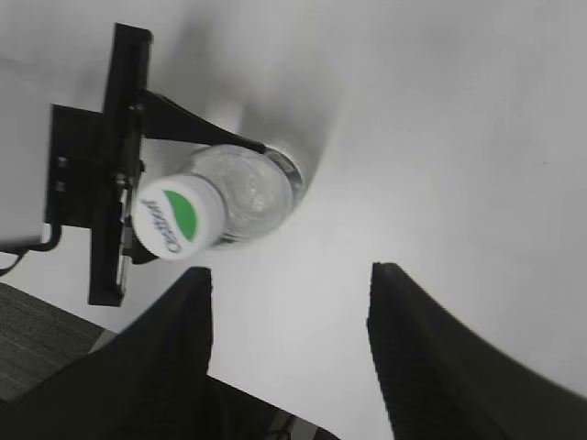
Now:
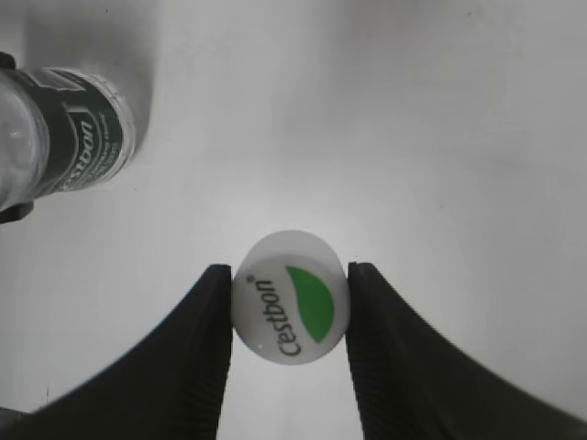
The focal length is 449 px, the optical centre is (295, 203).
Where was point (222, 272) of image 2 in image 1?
on the gripper
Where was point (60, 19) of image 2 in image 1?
[272, 111]
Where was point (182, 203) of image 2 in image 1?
[314, 237]
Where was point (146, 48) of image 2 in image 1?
[320, 139]
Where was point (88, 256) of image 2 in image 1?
[242, 257]
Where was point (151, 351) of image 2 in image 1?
on the gripper
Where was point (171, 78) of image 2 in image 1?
[330, 160]
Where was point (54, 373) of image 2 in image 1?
hidden
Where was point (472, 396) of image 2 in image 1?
on the gripper
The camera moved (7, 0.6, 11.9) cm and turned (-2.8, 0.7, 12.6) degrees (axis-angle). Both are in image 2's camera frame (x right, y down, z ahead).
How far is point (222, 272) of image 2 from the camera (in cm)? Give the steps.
Same point in image 1: it moves with the camera, so can't triangulate
Estimated depth ≈ 11.0 cm
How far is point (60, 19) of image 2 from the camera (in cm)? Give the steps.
Same point in image 1: (272, 111)
Lens distortion: small
Without the rotation = (272, 111) rotated by (2.8, -0.7, -12.6) degrees = (244, 96)
Disparity in x = 244 - 60 = 184 px
Pixels from centre = 244 - 295 = -51 px
Depth = (focal length * move right - pixels from centre * move ahead) / disparity = (449 * 7 - (-51) * 11.9) / 184 = (3143 - (-606.9)) / 184 = 3749.9 / 184 = 20.4 cm
